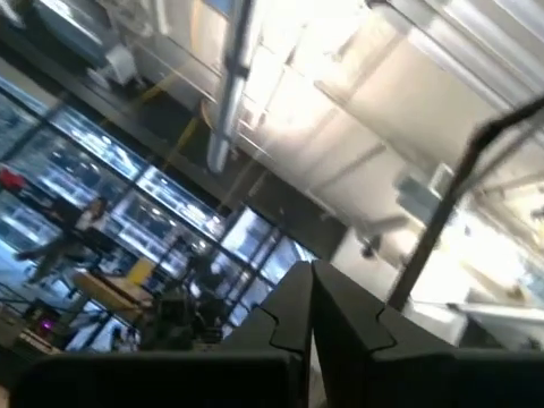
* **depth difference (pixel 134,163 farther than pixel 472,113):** 1.85m
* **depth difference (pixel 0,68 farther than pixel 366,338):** 3.84m
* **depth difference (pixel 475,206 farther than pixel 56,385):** 2.80m
